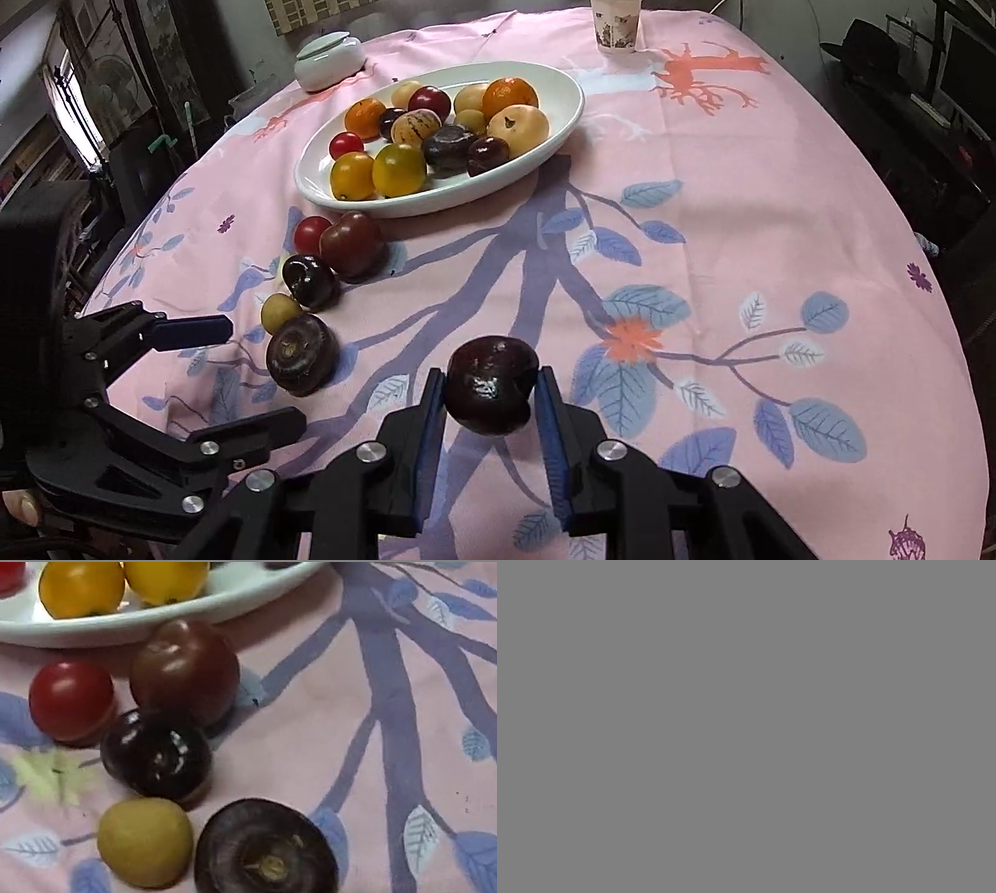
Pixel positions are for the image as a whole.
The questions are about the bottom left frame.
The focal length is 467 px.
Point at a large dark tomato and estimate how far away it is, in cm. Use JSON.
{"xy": [185, 672], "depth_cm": 15.1}
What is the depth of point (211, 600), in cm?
16.4
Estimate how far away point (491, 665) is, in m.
0.199
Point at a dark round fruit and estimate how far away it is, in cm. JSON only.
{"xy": [266, 872], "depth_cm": 12.5}
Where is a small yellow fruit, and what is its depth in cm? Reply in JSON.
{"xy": [145, 841], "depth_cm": 12.6}
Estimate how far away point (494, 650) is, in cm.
20.4
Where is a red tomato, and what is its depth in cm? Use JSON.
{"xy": [69, 699], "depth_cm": 15.5}
